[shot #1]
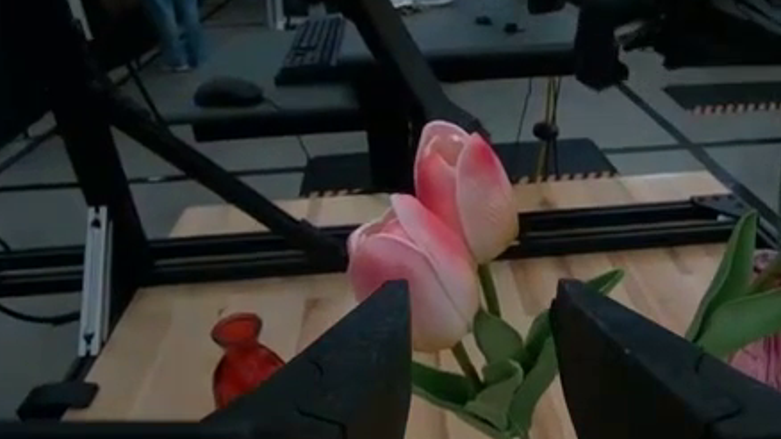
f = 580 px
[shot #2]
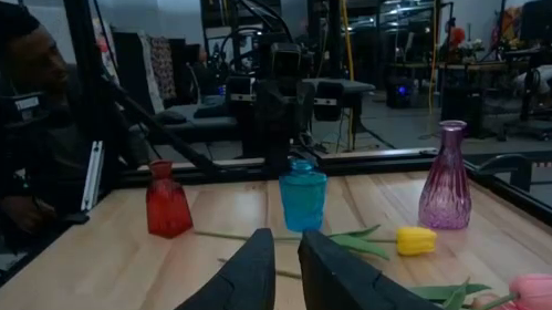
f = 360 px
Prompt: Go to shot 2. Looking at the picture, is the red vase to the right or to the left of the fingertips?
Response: Left

